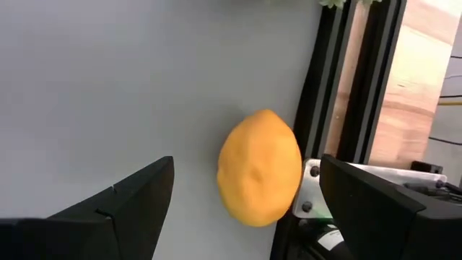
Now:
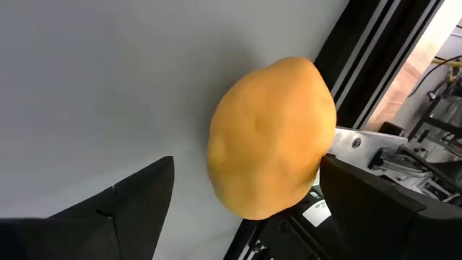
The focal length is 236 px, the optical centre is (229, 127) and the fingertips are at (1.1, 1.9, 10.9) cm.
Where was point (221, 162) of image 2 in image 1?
[222, 181]
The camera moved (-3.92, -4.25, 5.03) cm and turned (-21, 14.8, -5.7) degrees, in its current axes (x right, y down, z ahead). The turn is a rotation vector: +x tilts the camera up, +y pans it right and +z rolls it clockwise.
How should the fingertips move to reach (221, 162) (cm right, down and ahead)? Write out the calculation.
Match in image 1: (222, 181)
Lens distortion: small
With the camera's turn undone = (222, 181) rotated by (21, -14.8, 5.7) degrees = (158, 89)
Parallax in y = 89 - 162 = -73 px
Pixels from centre = 89 - 127 = -38 px
Depth = (focal length * move down - pixels from centre * move ahead) / parallax = (236 * (-4.25) - (-38) * 5.03) / (-73) = (-1003 - (-191.14)) / (-73) = -811.86 / (-73) = 11.1 cm
Right of the camera = (x - centre x) * depth / focal length = (221 - 229) * 11.1 / 236 = -0.4 cm
Down from the camera = (y - centre y) * depth / focal length = (162 - 127) * 11.1 / 236 = 1.6 cm
From the fingertips = (right, down, depth) - fingertips = (-0.4, 1.6, 11.1) - (1.1, 1.9, 10.9) = (-1.5, -0.3, 0.2) cm
Between the fingers? yes
